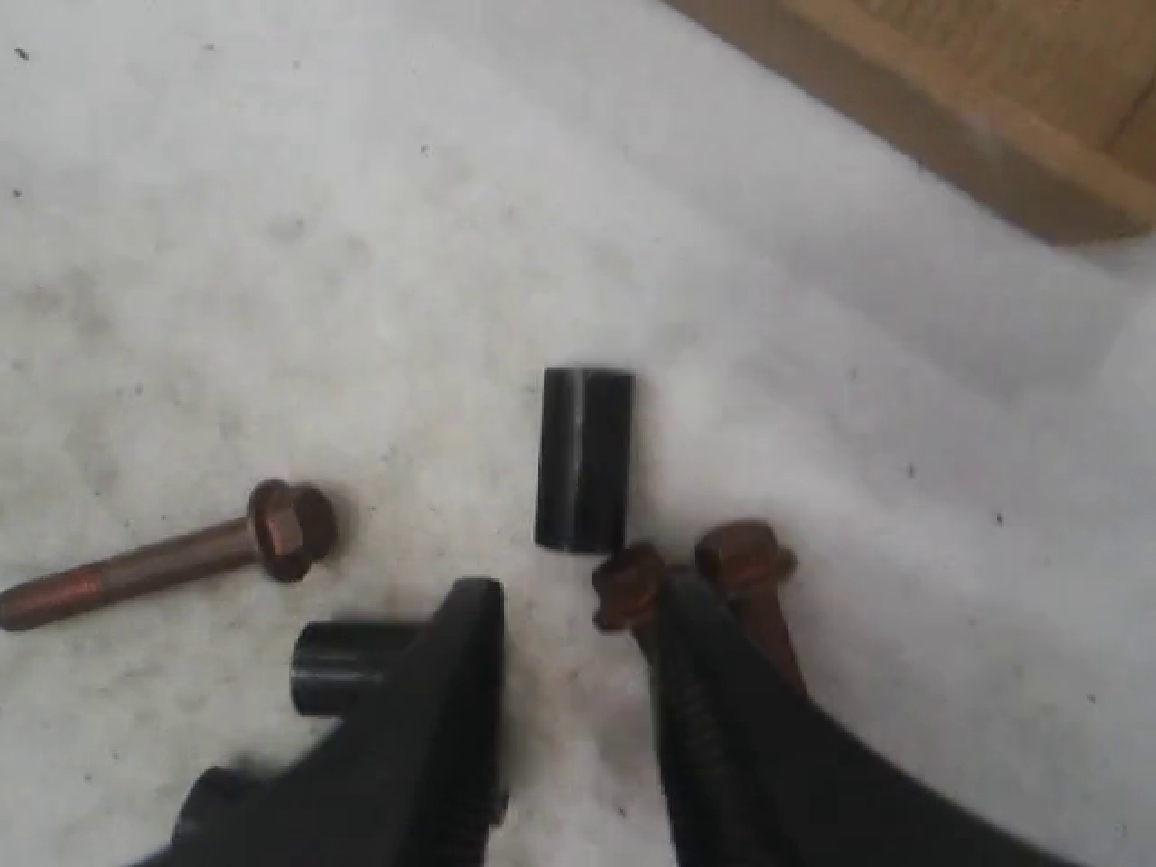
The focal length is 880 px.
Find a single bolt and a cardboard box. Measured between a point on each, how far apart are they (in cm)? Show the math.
Single bolt: pixel (172, 566), depth ~ 18.0 cm
Cardboard box: pixel (940, 109), depth ~ 14.0 cm
Gap across the image ~ 16.0 cm
Depth gap = 18.0 - 14.0 = 4.0 cm
Straight-line distance = sqrt(gap across the image**2 + depth gap**2) = sqrt(16.0**2 + 4.0**2) = 16.5 cm
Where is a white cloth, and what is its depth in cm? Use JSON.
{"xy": [273, 217], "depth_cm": 18.6}
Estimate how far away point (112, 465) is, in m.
0.191
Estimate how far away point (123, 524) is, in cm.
19.2
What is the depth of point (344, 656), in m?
0.174
